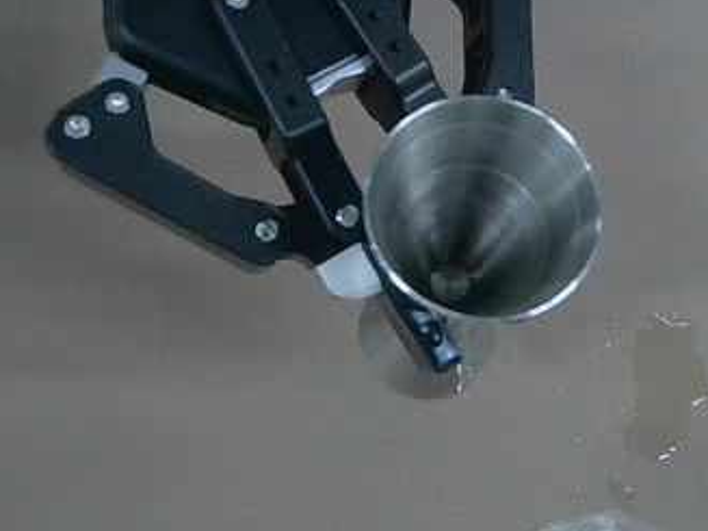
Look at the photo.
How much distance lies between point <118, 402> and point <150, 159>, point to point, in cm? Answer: 19.9 cm.
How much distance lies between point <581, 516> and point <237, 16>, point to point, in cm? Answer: 24.8 cm.
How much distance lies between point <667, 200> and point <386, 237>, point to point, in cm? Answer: 26.4 cm.
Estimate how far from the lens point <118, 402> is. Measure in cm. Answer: 41.9 cm.
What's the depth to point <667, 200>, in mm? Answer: 444 mm.
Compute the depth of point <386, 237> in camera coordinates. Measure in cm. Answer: 21.9 cm.
